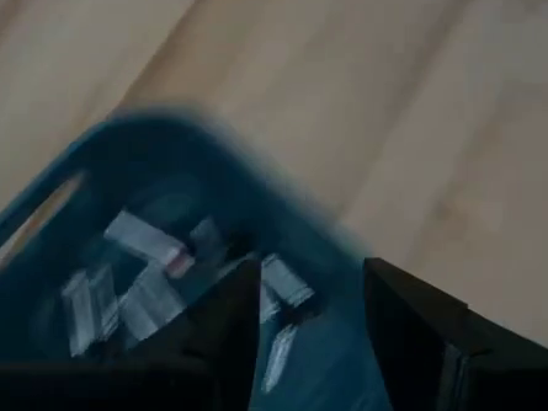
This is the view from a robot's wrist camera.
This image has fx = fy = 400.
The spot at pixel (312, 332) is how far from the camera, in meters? ~0.224 m
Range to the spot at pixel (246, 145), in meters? ~0.226 m
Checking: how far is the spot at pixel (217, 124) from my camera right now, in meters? ~0.223 m
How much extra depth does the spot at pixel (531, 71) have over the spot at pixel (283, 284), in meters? ~0.045 m
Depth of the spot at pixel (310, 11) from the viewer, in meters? ~0.237 m
